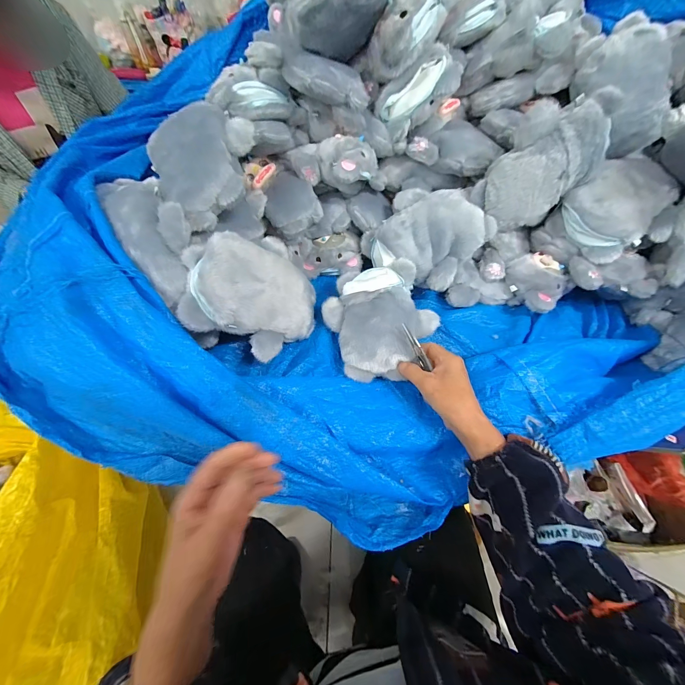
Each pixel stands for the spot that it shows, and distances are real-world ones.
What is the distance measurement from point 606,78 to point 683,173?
170 mm

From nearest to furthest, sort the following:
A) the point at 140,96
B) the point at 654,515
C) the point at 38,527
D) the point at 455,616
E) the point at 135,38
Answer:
the point at 455,616 < the point at 38,527 < the point at 654,515 < the point at 140,96 < the point at 135,38

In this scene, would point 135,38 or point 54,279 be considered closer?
point 54,279

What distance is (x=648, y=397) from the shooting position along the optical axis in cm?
33.7

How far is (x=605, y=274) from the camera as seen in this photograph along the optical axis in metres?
0.453

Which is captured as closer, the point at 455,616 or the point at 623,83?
the point at 455,616

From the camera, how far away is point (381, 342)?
395 millimetres

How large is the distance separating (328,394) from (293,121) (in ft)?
1.393

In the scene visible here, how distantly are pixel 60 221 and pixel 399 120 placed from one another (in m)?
0.482

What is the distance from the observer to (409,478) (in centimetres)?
37.6

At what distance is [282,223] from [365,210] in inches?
5.86

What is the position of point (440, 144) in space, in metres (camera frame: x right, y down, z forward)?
(0.157, -0.318, 0.475)

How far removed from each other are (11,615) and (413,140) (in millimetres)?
1056

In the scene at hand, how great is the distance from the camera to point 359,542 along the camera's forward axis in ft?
1.166

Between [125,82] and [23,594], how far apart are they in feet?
5.559

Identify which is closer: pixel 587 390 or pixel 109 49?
pixel 587 390

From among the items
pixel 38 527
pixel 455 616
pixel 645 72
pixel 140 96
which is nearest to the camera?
pixel 455 616

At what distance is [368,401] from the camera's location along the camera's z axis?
1.291 feet

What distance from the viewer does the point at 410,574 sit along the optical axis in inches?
16.19

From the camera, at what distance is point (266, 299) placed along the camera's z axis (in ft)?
1.261

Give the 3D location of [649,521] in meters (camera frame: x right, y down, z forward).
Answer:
(0.672, 0.393, 0.647)

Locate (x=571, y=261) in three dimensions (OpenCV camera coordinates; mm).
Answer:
(355, -125, 457)

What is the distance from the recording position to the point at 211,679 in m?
0.235
